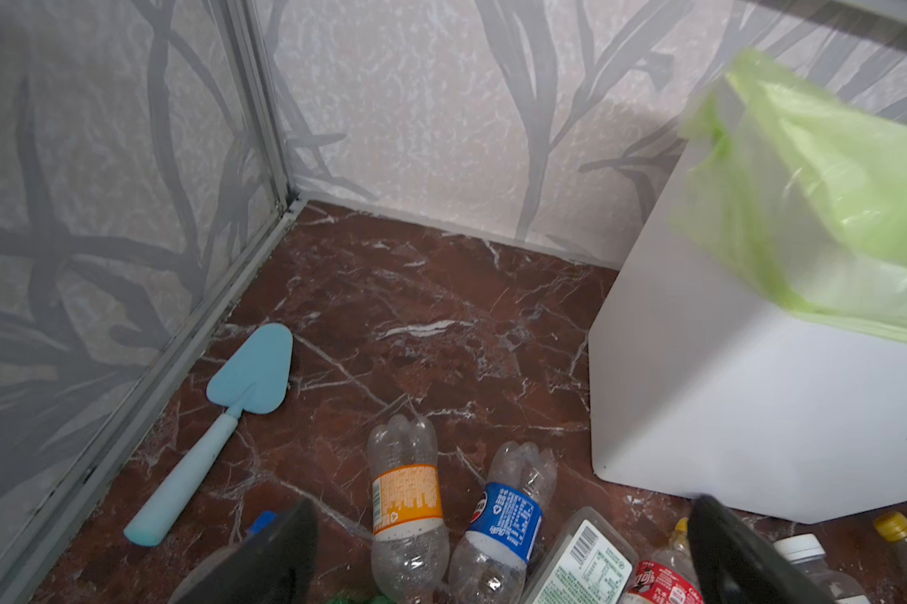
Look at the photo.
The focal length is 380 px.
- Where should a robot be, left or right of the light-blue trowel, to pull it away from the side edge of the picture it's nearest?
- right
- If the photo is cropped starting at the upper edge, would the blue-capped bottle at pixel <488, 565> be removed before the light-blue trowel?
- no
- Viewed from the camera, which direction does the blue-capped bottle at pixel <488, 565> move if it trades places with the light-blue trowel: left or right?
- left
